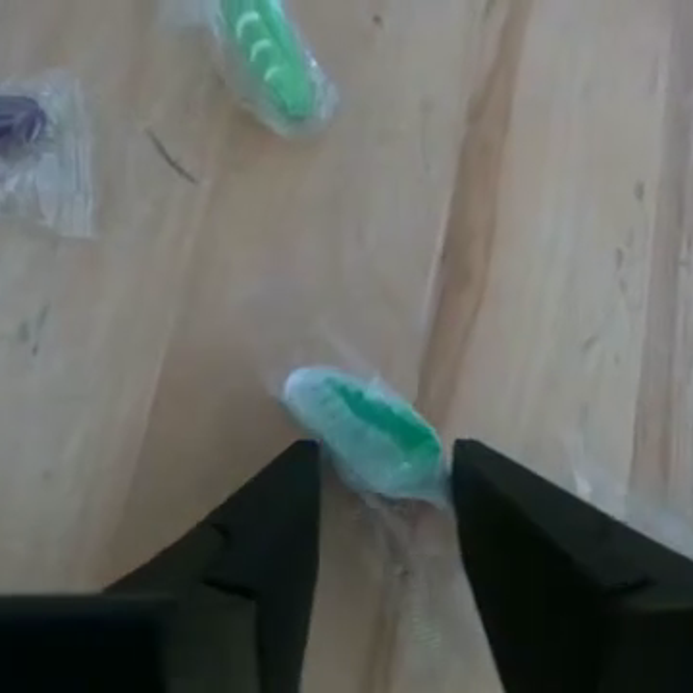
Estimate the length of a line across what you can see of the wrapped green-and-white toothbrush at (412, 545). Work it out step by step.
Real size ≈ 5.1 cm
Endpoints: (341, 372), (457, 653)
Apparent size = √((457 - 341)² + (653 - 372)²) = 304 px
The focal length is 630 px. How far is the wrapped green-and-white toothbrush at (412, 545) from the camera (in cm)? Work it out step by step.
Distance = focal length × real size / apparent size = 630 × 5.1 / 304 = 10.6 cm
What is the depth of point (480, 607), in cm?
9.2
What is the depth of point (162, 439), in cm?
9.8
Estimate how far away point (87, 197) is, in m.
0.10
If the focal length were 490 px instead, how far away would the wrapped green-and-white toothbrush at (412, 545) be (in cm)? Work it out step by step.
Distance = focal length × real size / apparent size = 490 × 5.1 / 304 = 8.2 cm
